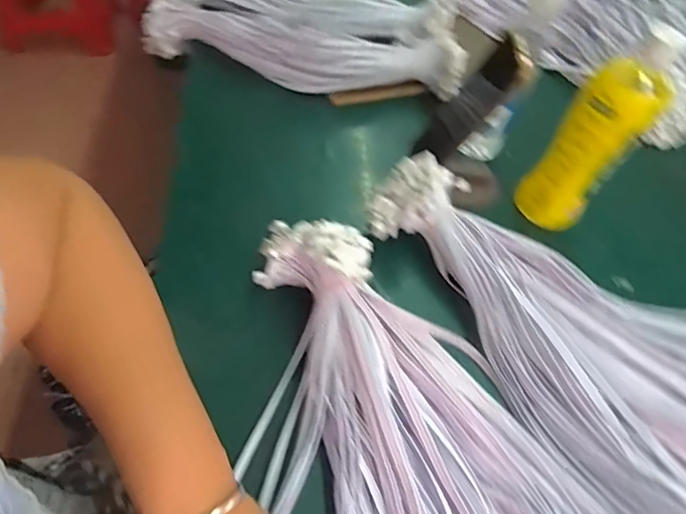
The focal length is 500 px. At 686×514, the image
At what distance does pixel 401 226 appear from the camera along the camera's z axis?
48.4 cm

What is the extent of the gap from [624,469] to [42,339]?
406mm

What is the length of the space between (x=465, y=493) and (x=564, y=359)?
0.145m

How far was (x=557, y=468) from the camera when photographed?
0.380 metres

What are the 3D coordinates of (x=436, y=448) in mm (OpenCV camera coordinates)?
(65, 135, 369)

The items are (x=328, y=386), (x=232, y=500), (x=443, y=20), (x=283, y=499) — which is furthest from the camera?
(x=443, y=20)

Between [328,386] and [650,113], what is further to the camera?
[650,113]

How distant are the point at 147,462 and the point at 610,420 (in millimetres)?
344

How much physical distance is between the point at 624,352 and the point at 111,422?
1.330 ft

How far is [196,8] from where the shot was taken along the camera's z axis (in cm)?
63.9

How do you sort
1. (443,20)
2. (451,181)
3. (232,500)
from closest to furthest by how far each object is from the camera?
(232,500)
(451,181)
(443,20)

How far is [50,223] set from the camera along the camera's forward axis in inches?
10.58

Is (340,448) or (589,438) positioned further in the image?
(589,438)

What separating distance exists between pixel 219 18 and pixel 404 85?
25.9 cm

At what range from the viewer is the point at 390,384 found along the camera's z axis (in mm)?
386

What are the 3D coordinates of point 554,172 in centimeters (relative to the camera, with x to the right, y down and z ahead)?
(20.9, -8.4, 51.8)

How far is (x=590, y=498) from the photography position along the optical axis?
1.239 ft

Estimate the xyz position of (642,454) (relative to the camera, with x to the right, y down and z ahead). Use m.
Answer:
(0.220, 0.146, 0.397)

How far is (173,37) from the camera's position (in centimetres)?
63.0

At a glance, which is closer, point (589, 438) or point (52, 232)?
point (52, 232)

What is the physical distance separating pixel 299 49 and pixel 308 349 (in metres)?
0.404

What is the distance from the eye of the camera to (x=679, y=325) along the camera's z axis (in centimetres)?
48.6

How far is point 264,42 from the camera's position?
62.5cm
